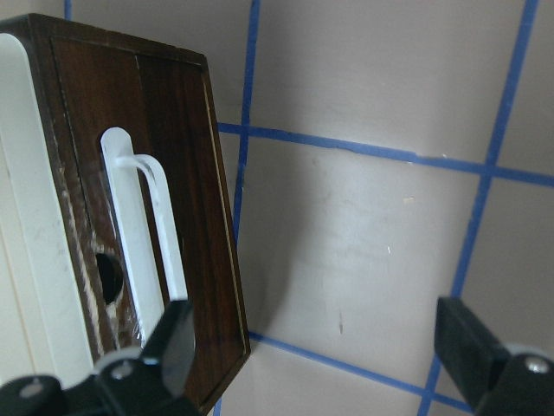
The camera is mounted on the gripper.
In this image, the depth of the point at (298, 219) is roughly 42.9 cm.
From where the picture was taken, the point at (187, 256) is about 37.2 cm away.
Checking the point at (345, 71) against the point at (131, 392), the one with less depth is the point at (131, 392).
